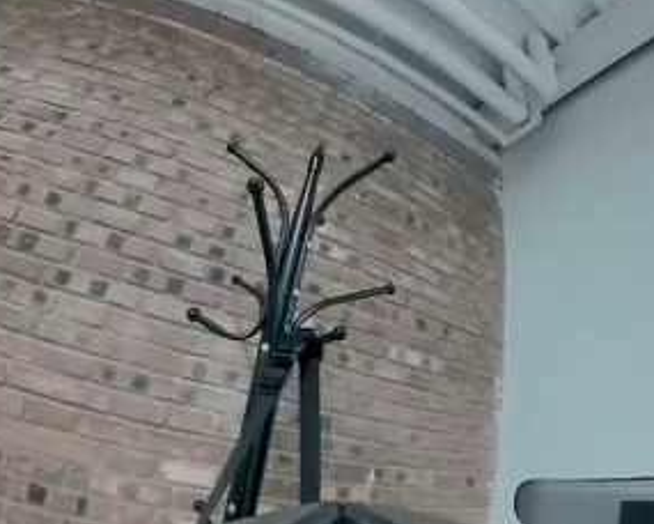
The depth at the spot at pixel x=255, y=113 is 108 cm.
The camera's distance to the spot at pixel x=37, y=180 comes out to 72 cm.
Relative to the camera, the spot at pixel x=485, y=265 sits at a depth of 131 cm.
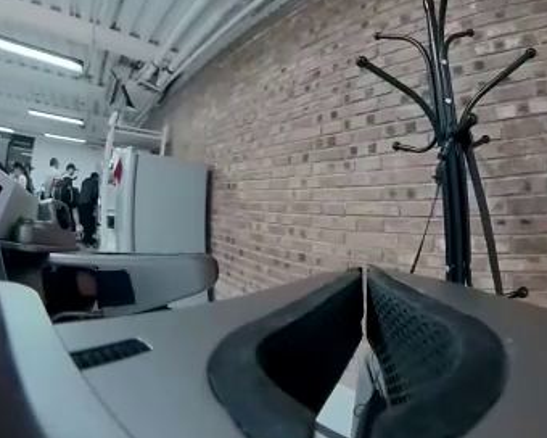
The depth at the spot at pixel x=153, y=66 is 228 cm.
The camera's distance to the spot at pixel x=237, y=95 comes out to 163 cm.
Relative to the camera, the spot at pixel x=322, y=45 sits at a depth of 99 cm.
